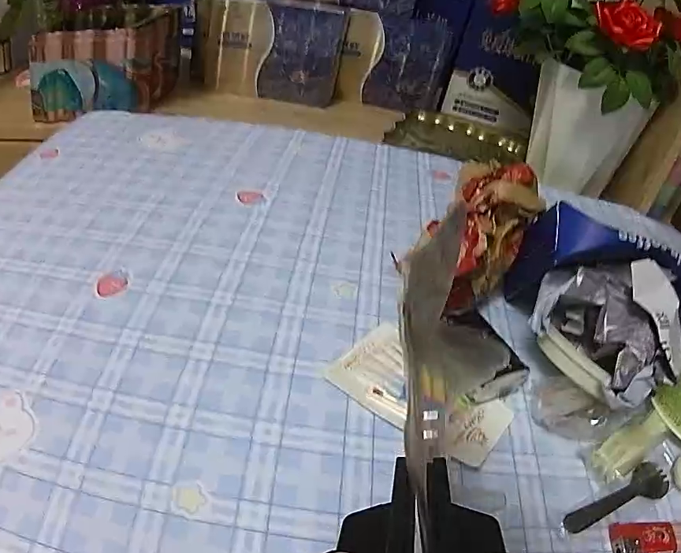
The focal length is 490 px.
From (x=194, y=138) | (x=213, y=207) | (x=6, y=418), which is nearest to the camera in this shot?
(x=6, y=418)

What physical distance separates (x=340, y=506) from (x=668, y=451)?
0.24 m

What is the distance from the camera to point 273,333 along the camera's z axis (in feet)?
1.02

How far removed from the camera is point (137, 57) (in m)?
0.58

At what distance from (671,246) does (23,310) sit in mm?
724

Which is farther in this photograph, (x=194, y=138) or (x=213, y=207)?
(x=194, y=138)

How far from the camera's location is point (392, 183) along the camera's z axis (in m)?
0.51

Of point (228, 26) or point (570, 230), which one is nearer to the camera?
point (570, 230)

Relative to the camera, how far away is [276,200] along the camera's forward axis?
44.3cm

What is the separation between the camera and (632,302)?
25.0 centimetres

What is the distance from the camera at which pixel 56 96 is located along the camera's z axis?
59.4 centimetres

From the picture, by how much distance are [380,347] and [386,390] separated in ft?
0.12

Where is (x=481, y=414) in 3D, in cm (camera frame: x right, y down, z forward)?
(8.6, 8.5, 28.2)

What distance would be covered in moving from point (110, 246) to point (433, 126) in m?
0.57

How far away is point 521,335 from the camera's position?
0.35 meters

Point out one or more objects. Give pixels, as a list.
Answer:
- flat plastic packet (426,343)

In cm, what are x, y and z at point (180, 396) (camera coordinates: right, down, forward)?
(-9.4, 6.6, 26.3)

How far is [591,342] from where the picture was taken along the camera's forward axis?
10.42 inches
